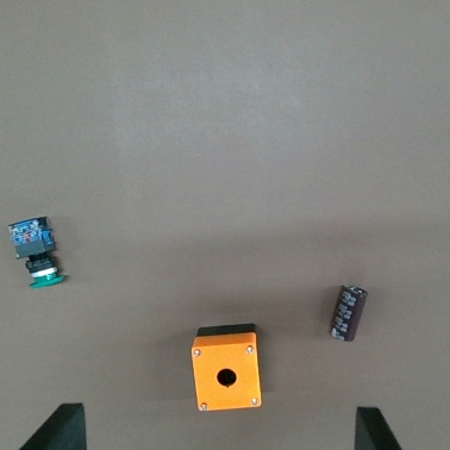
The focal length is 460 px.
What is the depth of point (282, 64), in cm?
50.8
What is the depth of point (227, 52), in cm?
50.5
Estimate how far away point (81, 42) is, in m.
0.501
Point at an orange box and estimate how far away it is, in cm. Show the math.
Location: (224, 350)
Opposite edges: (222, 327), (229, 409)
Apparent size = √((229 - 222)² + (409 - 327)²) = 82 px
True size ≈ 9.4 cm
Depth = focal length × true size / apparent size = 460 × 9.4 / 82 = 52.7 cm
